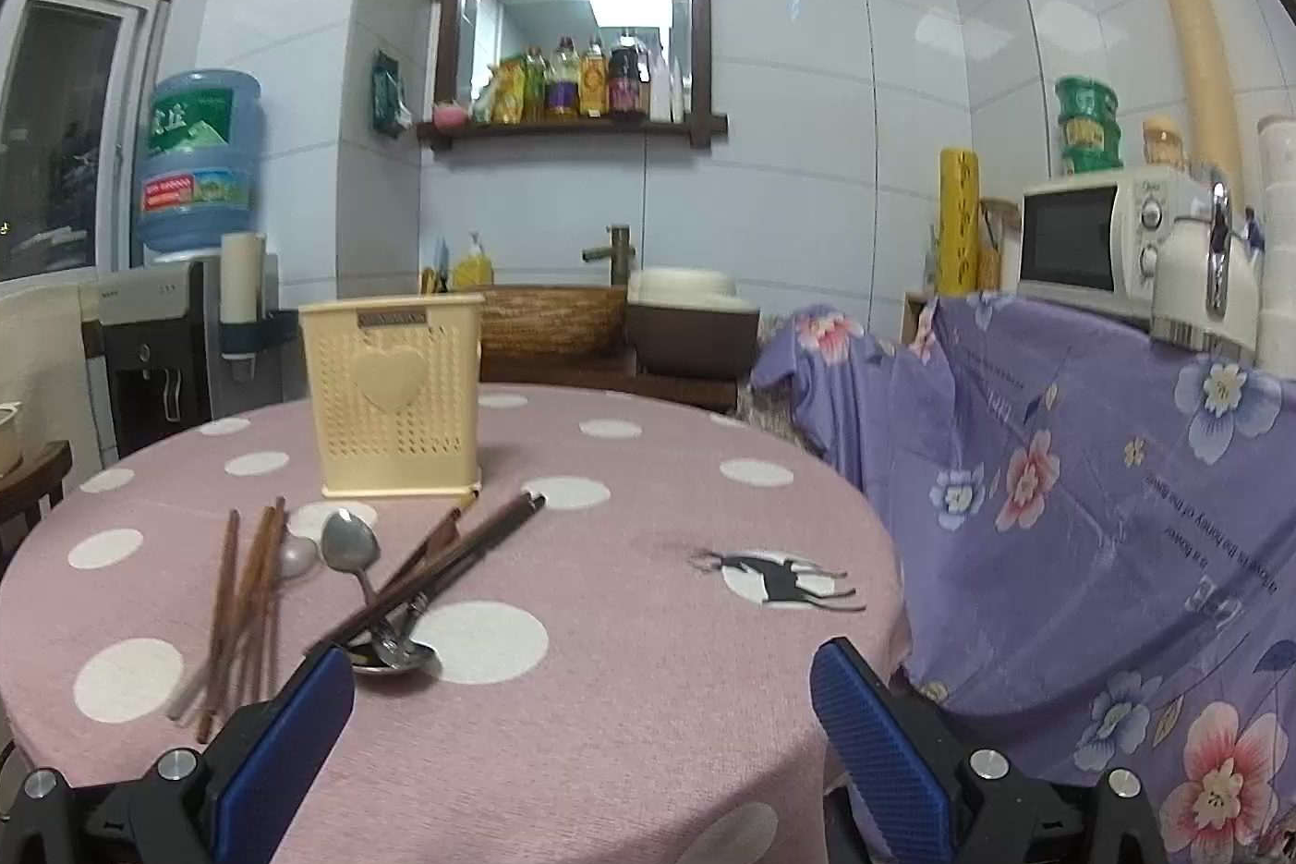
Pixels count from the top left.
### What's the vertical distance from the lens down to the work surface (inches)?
6.8 in.

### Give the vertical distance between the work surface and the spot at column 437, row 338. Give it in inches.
5.0 in.

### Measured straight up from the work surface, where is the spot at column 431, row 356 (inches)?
4.4 in.

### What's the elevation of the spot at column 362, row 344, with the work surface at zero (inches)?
4.9 in.

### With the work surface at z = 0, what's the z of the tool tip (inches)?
3.6 in.

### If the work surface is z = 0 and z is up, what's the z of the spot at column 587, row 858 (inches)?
0.0 in.

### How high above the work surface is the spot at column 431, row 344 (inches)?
4.8 in.

